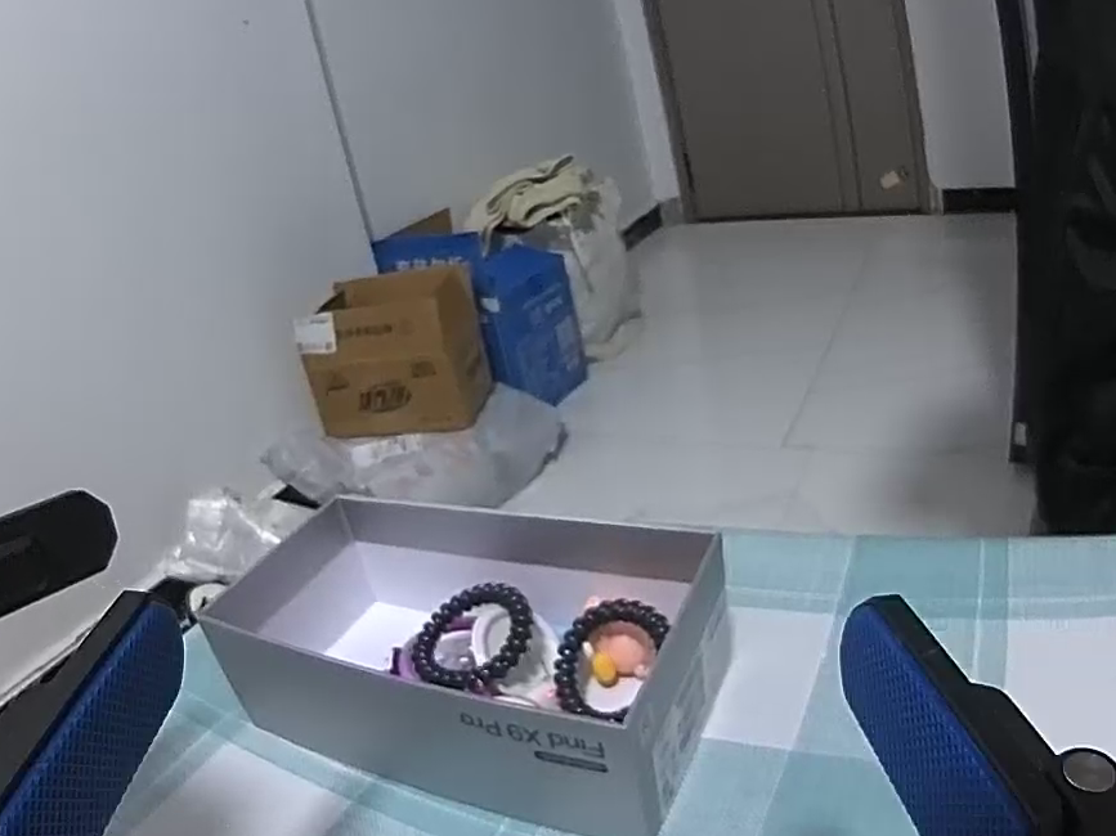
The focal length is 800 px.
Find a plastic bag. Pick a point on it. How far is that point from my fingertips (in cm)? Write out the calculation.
Where the fingertips would meet: pixel (522, 588), depth ~ 12.9 cm
Plastic bag: pixel (482, 464), depth ~ 120.3 cm
Ahead = object depth - fingertip depth = 120.3 - 12.9 = 107.4 cm
Right of the fingertips ~ -5.2 cm
Down from the fingertips ~ 10.9 cm
Distance = sqrt(ahead**2 + right**2 + down**2) = sqrt(107.4**2 + (-5.2)**2 + 10.9**2) = 108.1 cm
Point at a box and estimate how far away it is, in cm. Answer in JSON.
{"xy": [568, 778], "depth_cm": 21.4}
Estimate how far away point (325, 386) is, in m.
1.259
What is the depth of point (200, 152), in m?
1.145
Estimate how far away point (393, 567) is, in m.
0.358
